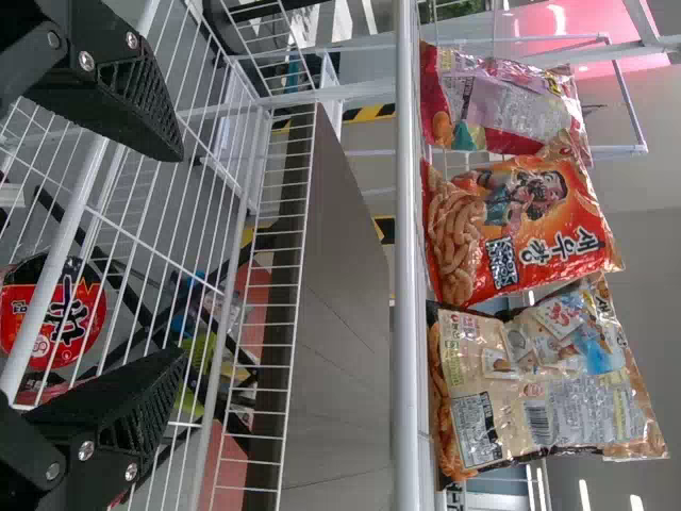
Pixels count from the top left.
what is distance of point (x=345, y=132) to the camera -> 2.018 m
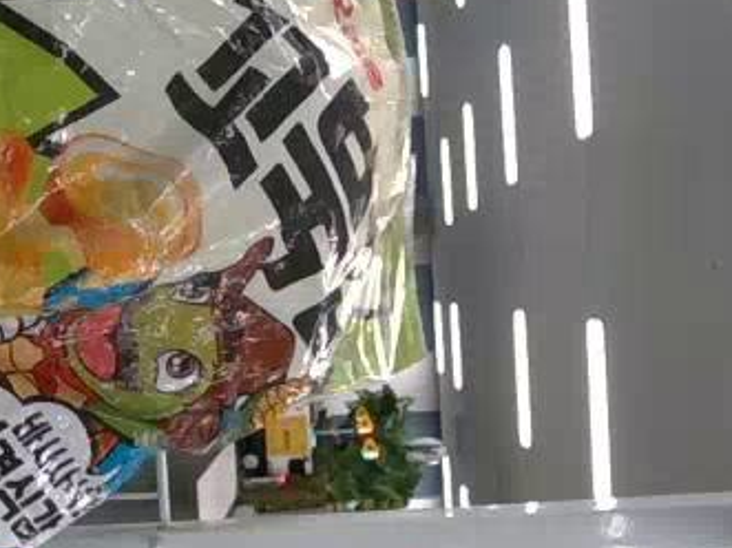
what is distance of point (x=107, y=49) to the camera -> 0.174 m
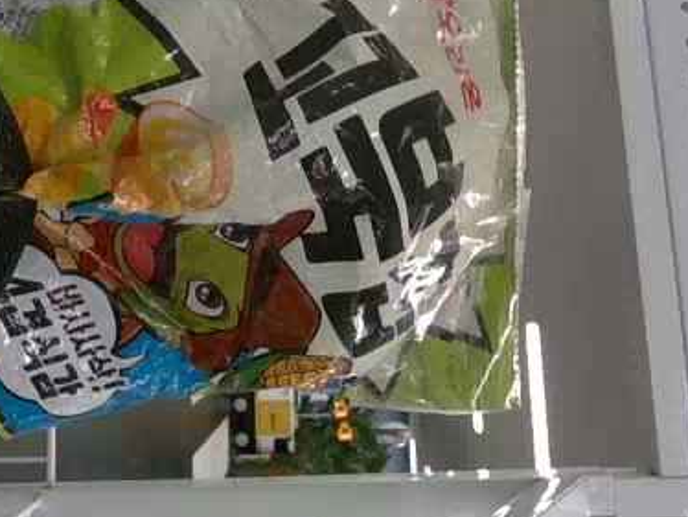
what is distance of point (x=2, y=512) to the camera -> 0.282 m
